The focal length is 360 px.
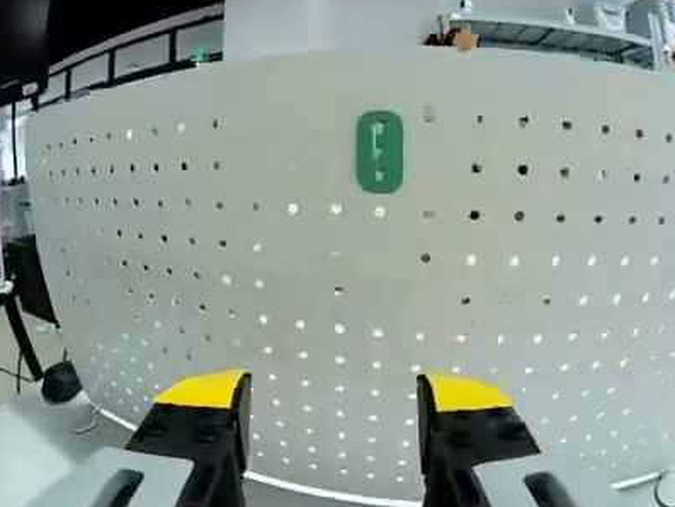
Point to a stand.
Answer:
(21, 334)

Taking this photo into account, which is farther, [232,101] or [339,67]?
[232,101]

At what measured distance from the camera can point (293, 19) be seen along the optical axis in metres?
2.230

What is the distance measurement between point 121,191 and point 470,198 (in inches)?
9.55

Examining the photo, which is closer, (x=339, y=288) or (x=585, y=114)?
(x=585, y=114)

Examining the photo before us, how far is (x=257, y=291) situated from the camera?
0.231m

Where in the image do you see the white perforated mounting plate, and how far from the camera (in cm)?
[580,283], 17.9 cm

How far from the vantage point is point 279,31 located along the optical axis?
2273 millimetres

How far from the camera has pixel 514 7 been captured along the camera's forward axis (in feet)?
6.547

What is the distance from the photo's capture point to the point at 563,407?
20.8 cm

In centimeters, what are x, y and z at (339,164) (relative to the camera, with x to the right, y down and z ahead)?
(0.1, -4.8, 19.1)

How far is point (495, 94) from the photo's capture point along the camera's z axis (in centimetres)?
15.9

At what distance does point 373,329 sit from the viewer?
0.720ft

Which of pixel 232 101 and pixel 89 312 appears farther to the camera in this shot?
pixel 89 312

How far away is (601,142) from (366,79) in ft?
0.446

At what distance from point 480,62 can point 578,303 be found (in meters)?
0.152

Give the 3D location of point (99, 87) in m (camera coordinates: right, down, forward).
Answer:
(-3.122, -2.059, 3.565)

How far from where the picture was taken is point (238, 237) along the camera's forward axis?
22.1 centimetres

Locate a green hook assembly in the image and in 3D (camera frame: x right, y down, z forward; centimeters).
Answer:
[380,152], at (2.3, -5.3, 18.3)

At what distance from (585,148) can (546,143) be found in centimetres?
2.5
